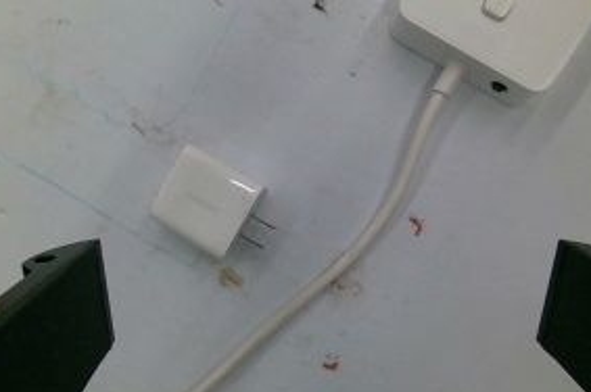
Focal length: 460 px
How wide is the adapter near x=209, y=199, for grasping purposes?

4.6 cm.

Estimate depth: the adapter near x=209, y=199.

24.3 cm.

